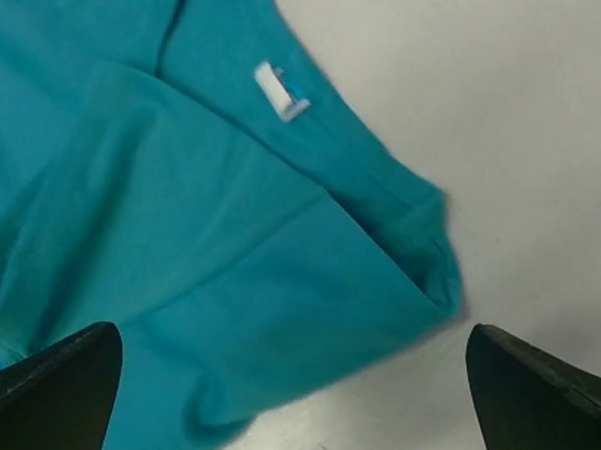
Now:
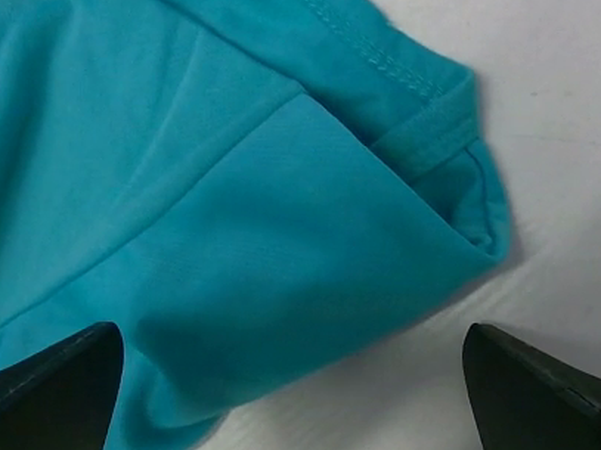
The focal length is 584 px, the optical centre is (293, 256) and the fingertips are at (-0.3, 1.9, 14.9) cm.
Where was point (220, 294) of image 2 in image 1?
[261, 329]
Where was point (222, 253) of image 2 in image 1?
[265, 301]
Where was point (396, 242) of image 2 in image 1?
[385, 300]
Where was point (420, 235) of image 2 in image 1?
[401, 296]
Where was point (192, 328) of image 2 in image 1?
[239, 352]
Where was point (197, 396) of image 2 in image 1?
[238, 401]
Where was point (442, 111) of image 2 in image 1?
[420, 215]
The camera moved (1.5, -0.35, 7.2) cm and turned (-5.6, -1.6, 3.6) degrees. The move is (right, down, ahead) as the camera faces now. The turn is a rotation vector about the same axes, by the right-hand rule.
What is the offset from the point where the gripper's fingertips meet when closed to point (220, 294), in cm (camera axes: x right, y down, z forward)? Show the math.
Same point in image 1: (261, 329)
Lens distortion: small
With the camera's turn undone = (261, 329) rotated by (5.6, 1.6, -3.6) degrees = (280, 273)
Shift in x = 280 − 220 = 60 px
Pixels from centre = 280 − 293 = -13 px
Depth = (focal length × move right − pixels from centre × move ahead) / shift = (584 × 1.5 − (-13) × 7.2) / 60 = (876 − (-93.6)) / 60 = 969.6 / 60 = 16.2 cm
Right of the camera = (x − centre x) × depth / focal length = (220 − 293) × 16.2 / 584 = -2.0 cm
Down from the camera = (y − centre y) × depth / focal length = (294 − 256) × 16.2 / 584 = 1.1 cm
Offset = (right, down, depth) − fingertips = (-2.0, 1.1, 16.2) − (-0.3, 1.9, 14.9) = (-1.7, -0.8, 1.3) cm
Between the fingers? maybe
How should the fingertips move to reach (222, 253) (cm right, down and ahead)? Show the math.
Same point in image 1: (265, 301)
Lens distortion: small
With the camera's turn undone = (265, 301) rotated by (5.6, 1.6, -3.6) degrees = (282, 245)
Shift in x = 282 − 222 = 60 px
Pixels from centre = 282 − 293 = -11 px
Depth = (focal length × move right − pixels from centre × move ahead) / shift = (584 × 1.5 − (-11) × 7.2) / 60 = (876 − (-79.2)) / 60 = 955.2 / 60 = 15.9 cm
Right of the camera = (x − centre x) × depth / focal length = (222 − 293) × 15.9 / 584 = -1.9 cm
Down from the camera = (y − centre y) × depth / focal length = (253 − 256) × 15.9 / 584 = -0.1 cm
Offset = (right, down, depth) − fingertips = (-1.9, -0.1, 15.9) − (-0.3, 1.9, 14.9) = (-1.6, -2.0, 1.0) cm
Between the fingers? no
